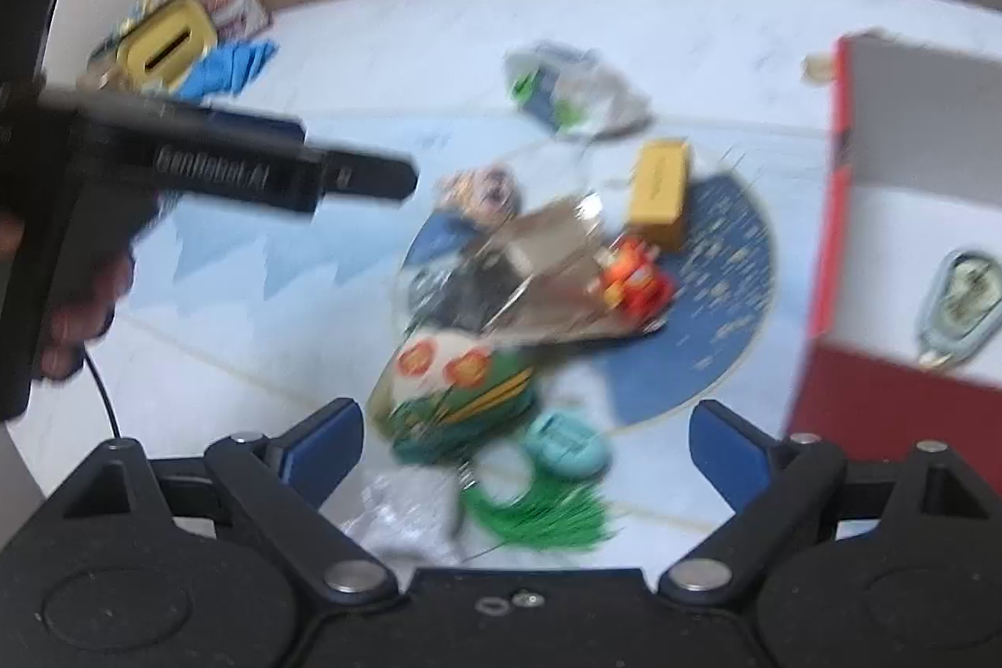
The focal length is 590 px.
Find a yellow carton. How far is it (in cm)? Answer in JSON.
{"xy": [657, 201], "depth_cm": 34.1}
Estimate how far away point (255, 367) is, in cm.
37.8
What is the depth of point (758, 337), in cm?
30.2
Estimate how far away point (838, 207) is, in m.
0.208
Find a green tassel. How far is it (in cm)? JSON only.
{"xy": [557, 512], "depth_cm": 26.4}
